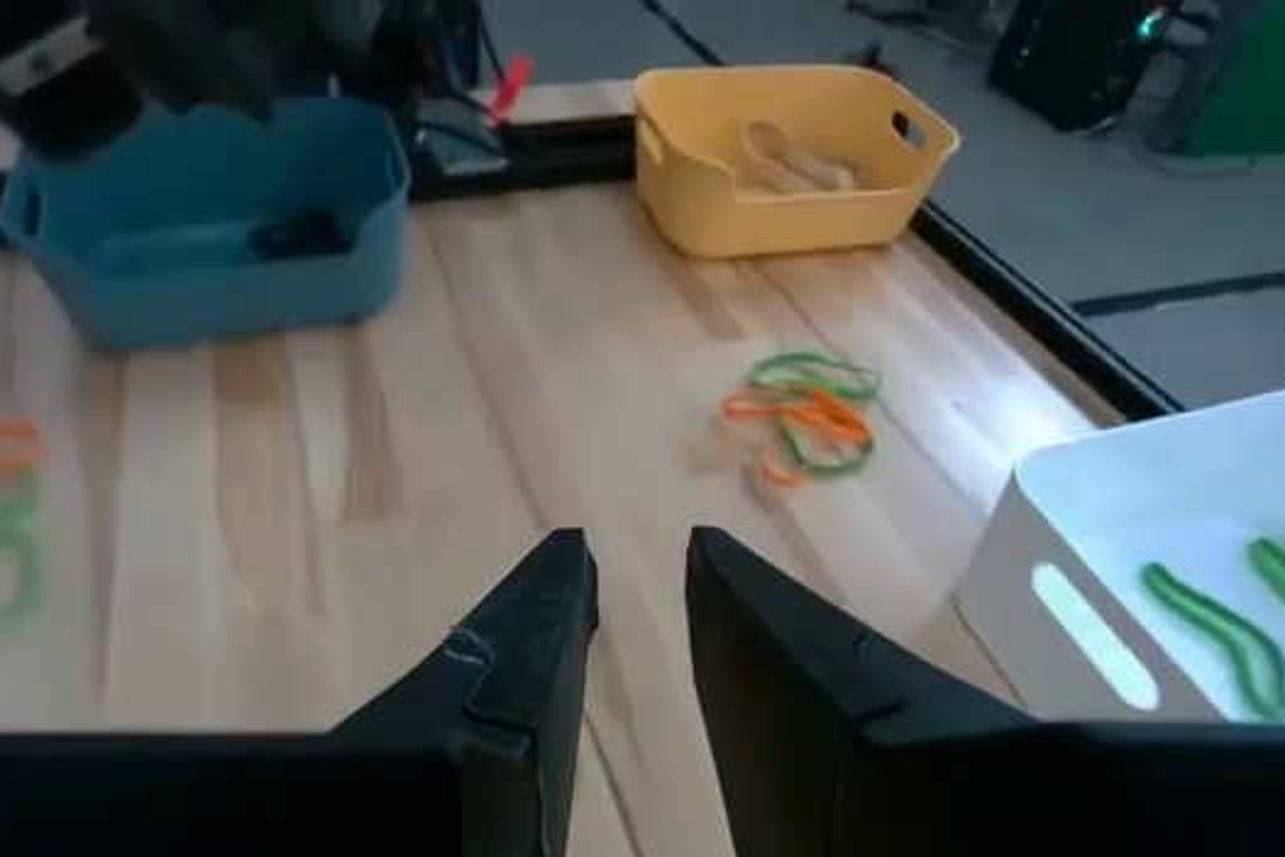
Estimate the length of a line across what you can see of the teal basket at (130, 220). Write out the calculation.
Real span ≈ 19.1 cm
Edges: (10, 241), (404, 208)
Span in pixels = √((404 − 10)² + (241 − 208)²) = 395 px
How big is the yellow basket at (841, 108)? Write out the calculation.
Real span ≈ 20.4 cm
Edges: (638, 161), (944, 161)
Span in pixels = 944 − 638 = 306 px
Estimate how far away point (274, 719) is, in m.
0.301
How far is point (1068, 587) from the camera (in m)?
0.290
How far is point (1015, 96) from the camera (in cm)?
301.0
